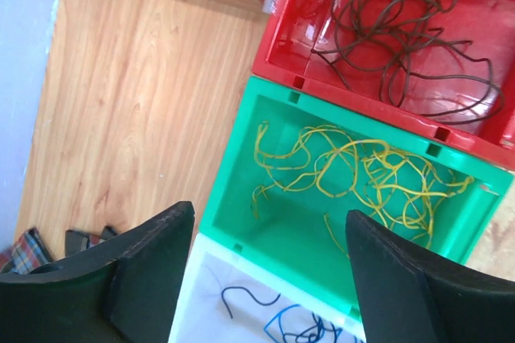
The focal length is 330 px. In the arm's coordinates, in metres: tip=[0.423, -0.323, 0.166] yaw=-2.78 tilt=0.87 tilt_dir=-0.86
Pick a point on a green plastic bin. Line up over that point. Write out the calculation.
Green plastic bin: at (283, 241)
Where the gripper would land: (335, 183)
Error right in the picture ≈ -0.031 m
Error up in the picture ≈ -0.044 m
Picture right, in the arm's axes = (cos(yaw), sin(yaw)) = (cos(-2.78), sin(-2.78)) = (-0.935, -0.354)
Picture up, in the arm's axes = (-sin(yaw), cos(yaw)) = (0.354, -0.935)
Move = error right × picture right + error up × picture up = -0.031 × (-0.935, -0.354) + (-0.044) × (0.354, -0.935) = (0.013, 0.052) m
Target = tip + move = (0.423, -0.323) + (0.013, 0.052) = (0.436, -0.271) m
Distance to move = √(0.013² + 0.052²) = 0.054 m
Lined up already (within 0.02 m)? 0.054 ≥ 0.02, so no
